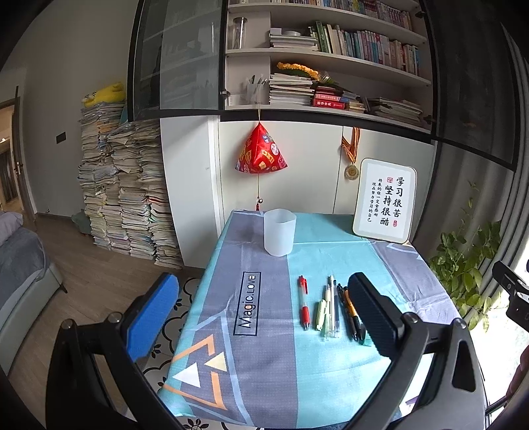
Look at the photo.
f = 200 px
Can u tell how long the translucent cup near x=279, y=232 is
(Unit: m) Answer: 0.116 m
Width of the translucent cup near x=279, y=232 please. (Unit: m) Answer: 0.072 m
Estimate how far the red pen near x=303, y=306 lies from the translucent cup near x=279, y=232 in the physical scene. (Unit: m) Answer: 0.173 m
